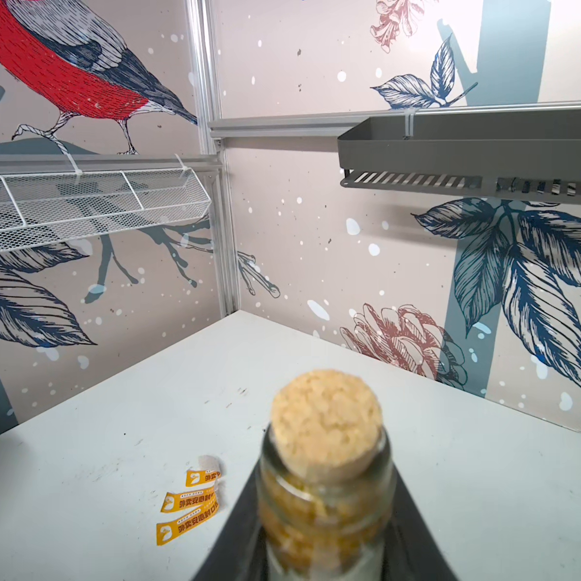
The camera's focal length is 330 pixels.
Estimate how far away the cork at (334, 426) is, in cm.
6.5
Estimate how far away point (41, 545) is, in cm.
35.0
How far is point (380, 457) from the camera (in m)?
0.064
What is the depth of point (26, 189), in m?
0.469
